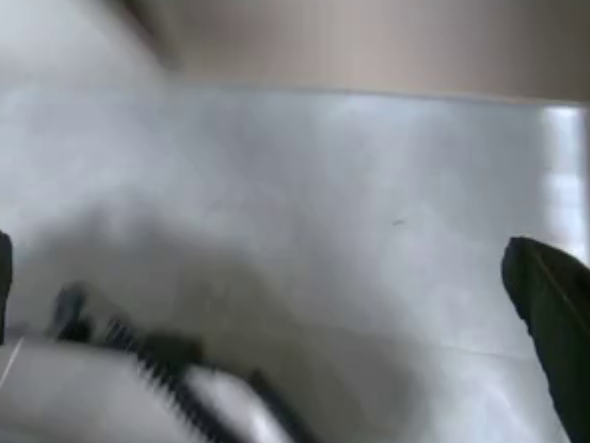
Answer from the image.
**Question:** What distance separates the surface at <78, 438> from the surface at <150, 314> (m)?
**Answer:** Taking depth into account, the surface at <78, 438> and the surface at <150, 314> are 0.251m apart.

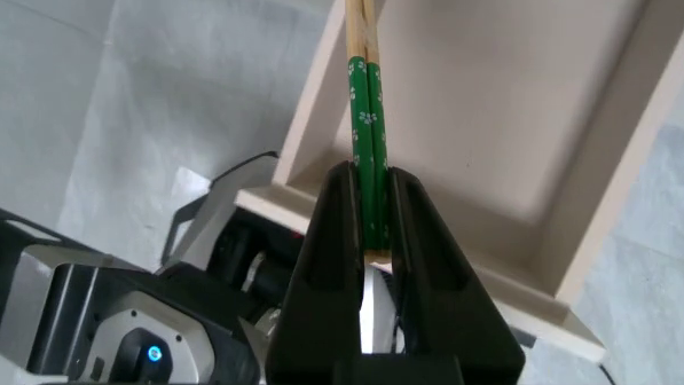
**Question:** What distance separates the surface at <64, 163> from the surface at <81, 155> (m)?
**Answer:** Taking depth into account, the surface at <64, 163> and the surface at <81, 155> are 0.055m apart.

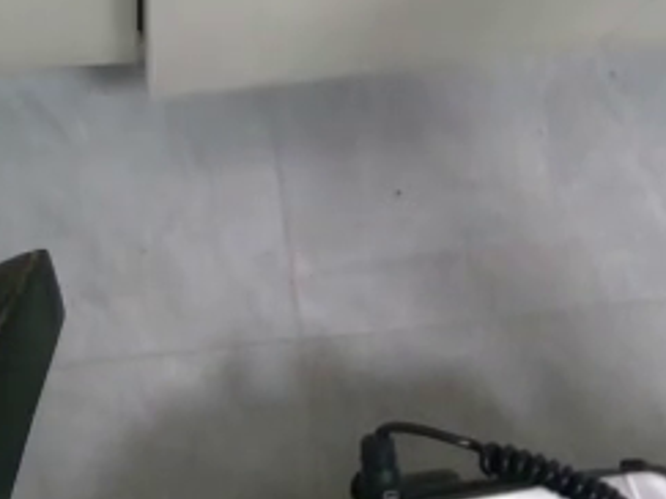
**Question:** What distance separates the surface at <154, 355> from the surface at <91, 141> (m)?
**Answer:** Taking depth into account, the surface at <154, 355> and the surface at <91, 141> are 0.195m apart.

